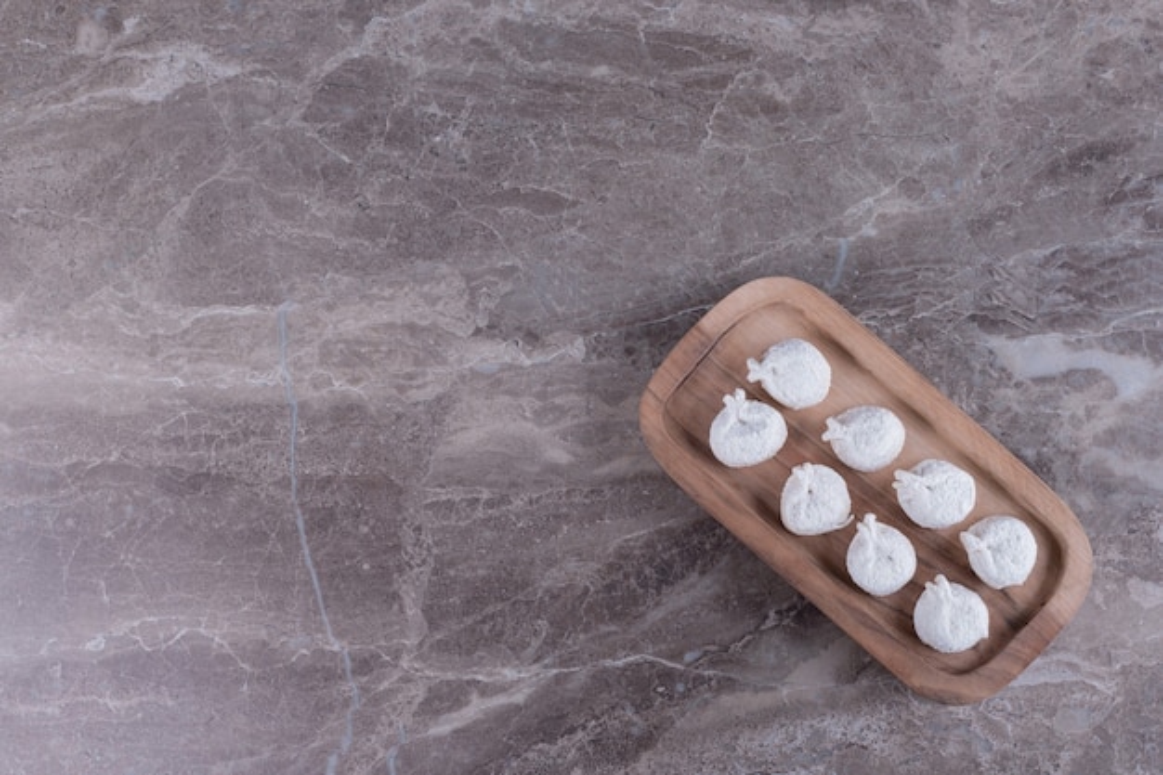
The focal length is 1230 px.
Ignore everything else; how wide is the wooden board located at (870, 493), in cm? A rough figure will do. 16 centimetres
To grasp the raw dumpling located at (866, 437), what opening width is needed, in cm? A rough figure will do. 5 centimetres
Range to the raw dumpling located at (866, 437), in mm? 701 millimetres
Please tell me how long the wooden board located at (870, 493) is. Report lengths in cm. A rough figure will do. 28 centimetres
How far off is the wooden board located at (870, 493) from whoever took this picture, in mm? 724 millimetres
